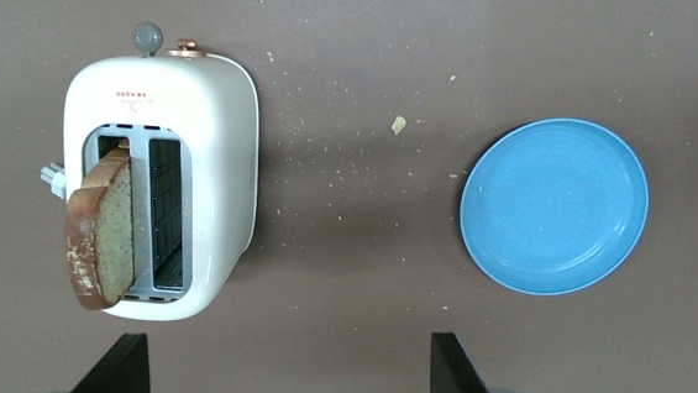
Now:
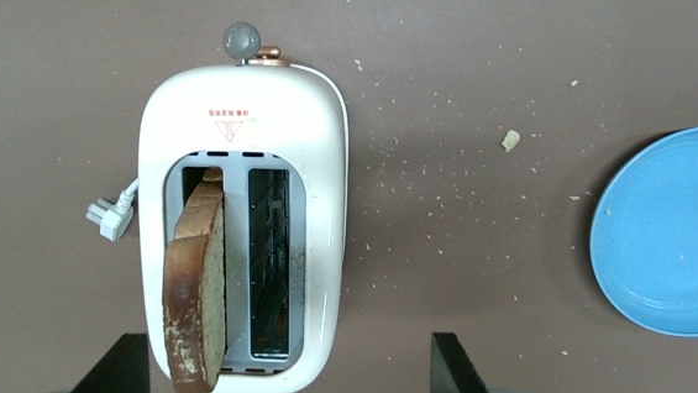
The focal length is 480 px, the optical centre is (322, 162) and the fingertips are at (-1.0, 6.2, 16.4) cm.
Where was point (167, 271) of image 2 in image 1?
[70, 210]
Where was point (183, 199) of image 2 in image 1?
[98, 161]
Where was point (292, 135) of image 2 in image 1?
[181, 113]
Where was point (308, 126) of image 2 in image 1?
[193, 107]
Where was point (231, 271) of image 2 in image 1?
[137, 218]
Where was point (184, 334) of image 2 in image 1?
[81, 257]
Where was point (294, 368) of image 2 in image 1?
[185, 298]
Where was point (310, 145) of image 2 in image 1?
[196, 122]
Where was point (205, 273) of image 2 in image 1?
[101, 214]
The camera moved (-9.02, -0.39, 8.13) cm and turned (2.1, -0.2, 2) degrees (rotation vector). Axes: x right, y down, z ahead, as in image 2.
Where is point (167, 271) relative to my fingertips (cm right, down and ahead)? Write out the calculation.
In image 1: (70, 210)
Lens distortion: small
With the camera's turn undone = (70, 210) rotated by (-2.1, 0.2, -2) degrees = (73, 237)
Shift in x = 73 - 167 = -94 px
Pixels from centre = 73 - 322 = -249 px
Depth = (focal length * move right - pixels from centre * move ahead) / shift = (480 * (-9.02) - (-249) * 8.13) / (-94) = (-4329.6 - (-2024.37)) / (-94) = -2305.23 / (-94) = 24.5 cm
Right of the camera = (x - centre x) * depth / focal length = (167 - 322) * 24.5 / 480 = -7.9 cm
Down from the camera = (y - centre y) * depth / focal length = (271 - 162) * 24.5 / 480 = 5.6 cm
From the fingertips = (right, down, depth) - fingertips = (-7.9, 5.6, 24.5) - (-1.0, 6.2, 16.4) = (-6.9, -0.6, 8.1) cm
Between the fingers? no
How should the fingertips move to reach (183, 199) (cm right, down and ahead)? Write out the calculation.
In image 1: (98, 161)
Lens distortion: small
With the camera's turn undone = (98, 161) rotated by (-2.1, 0.2, -2) degrees = (100, 186)
Shift in x = 100 - 183 = -83 px
Pixels from centre = 100 - 322 = -222 px
Depth = (focal length * move right - pixels from centre * move ahead) / shift = (480 * (-9.02) - (-222) * 8.13) / (-83) = (-4329.6 - (-1804.86)) / (-83) = -2524.74 / (-83) = 30.4 cm
Right of the camera = (x - centre x) * depth / focal length = (183 - 322) * 30.4 / 480 = -8.8 cm
Down from the camera = (y - centre y) * depth / focal length = (199 - 162) * 30.4 / 480 = 2.3 cm
From the fingertips = (right, down, depth) - fingertips = (-8.8, 2.3, 30.4) - (-1.0, 6.2, 16.4) = (-7.8, -3.9, 14.0) cm
Between the fingers? no
